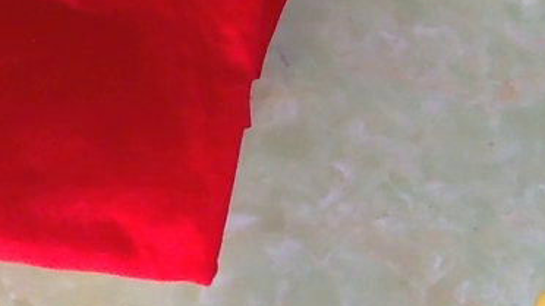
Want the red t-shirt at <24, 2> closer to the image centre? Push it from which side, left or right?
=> Left.
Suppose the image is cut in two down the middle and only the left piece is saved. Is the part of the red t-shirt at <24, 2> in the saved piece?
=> Yes.
